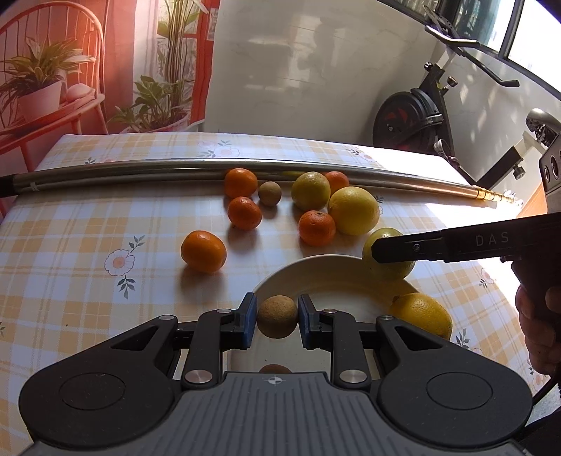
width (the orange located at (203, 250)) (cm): 4
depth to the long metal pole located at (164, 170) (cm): 29
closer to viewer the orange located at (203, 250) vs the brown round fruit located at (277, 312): brown round fruit
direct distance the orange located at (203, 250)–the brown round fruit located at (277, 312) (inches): 4
